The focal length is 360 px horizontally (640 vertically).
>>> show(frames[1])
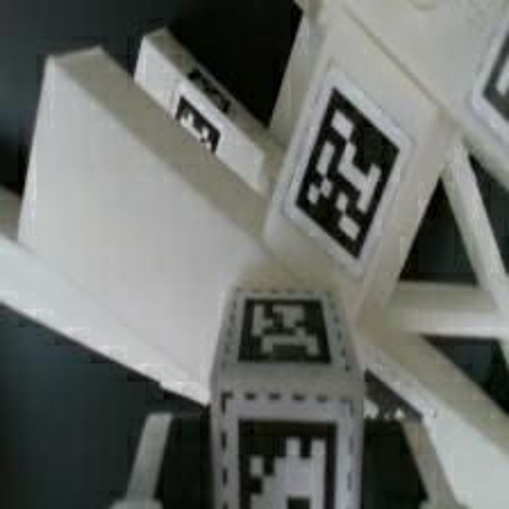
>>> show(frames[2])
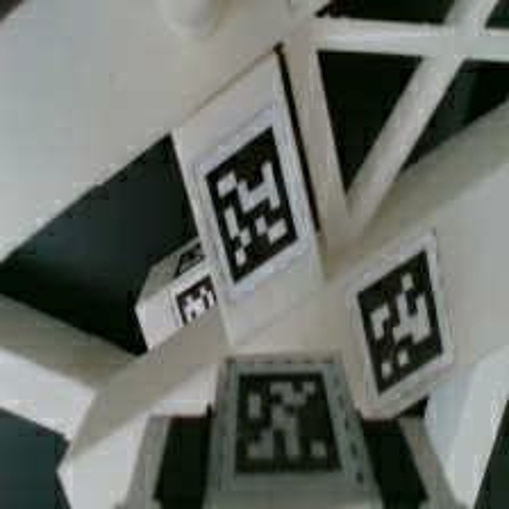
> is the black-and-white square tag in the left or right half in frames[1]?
right
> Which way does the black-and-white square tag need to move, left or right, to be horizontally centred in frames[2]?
left
